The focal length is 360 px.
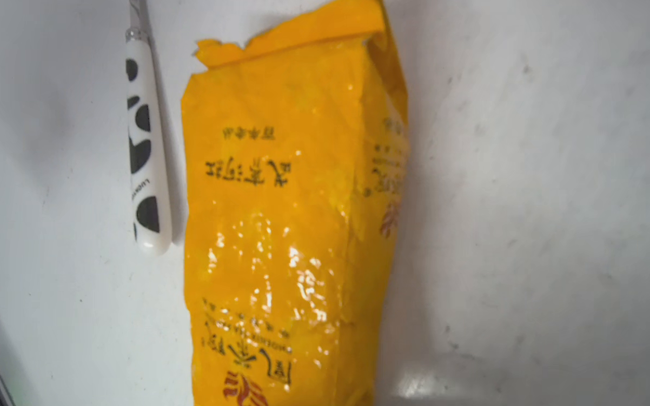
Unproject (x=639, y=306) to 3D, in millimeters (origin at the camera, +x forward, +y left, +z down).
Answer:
(73, -55, 18)

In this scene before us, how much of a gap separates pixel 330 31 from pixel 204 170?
4.4 centimetres

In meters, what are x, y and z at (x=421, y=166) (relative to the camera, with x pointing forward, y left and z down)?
(0.090, -0.022, -0.008)

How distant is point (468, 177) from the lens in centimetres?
8.6

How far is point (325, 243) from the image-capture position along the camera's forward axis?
0.249ft

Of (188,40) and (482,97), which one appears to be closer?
(482,97)

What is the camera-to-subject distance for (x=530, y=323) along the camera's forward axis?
0.081 metres

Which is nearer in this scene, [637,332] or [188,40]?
[637,332]

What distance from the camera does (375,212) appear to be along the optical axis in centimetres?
7.6

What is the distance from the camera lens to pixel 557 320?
0.079 metres

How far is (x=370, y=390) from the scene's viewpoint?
0.289 feet

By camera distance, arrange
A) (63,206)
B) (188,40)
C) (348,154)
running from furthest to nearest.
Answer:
(63,206)
(188,40)
(348,154)

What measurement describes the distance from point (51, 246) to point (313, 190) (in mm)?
216

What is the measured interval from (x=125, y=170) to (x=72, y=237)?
0.220ft

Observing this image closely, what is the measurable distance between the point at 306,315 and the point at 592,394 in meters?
0.056

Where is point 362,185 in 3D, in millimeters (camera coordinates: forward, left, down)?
(72, -7, -3)

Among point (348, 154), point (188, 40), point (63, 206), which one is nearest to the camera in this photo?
point (348, 154)

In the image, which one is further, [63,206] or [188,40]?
[63,206]

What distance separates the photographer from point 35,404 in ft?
0.728

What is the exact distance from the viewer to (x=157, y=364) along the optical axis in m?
0.150

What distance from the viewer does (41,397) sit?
0.216 meters

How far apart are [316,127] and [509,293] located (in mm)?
52

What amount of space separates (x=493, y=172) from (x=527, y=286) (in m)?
0.023
